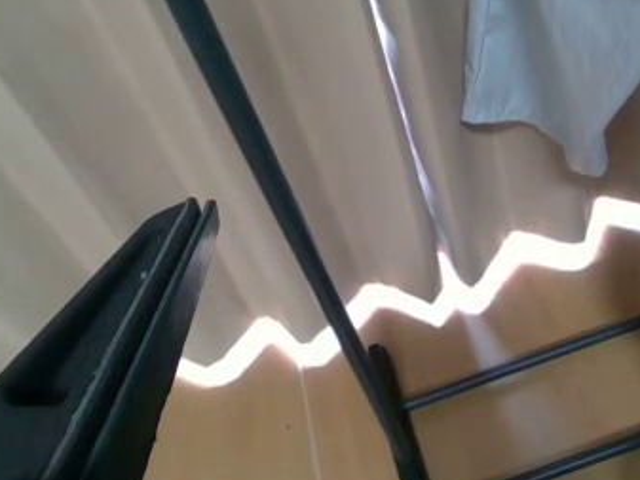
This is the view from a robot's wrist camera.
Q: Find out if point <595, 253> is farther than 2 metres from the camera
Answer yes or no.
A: no
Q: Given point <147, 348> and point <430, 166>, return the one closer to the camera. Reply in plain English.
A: In the comparison between point <147, 348> and point <430, 166>, the closer to the camera is point <147, 348>.
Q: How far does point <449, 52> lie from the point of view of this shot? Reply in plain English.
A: In camera coordinates, point <449, 52> has a depth of 0.629 metres.
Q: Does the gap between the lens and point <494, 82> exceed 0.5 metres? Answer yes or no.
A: yes
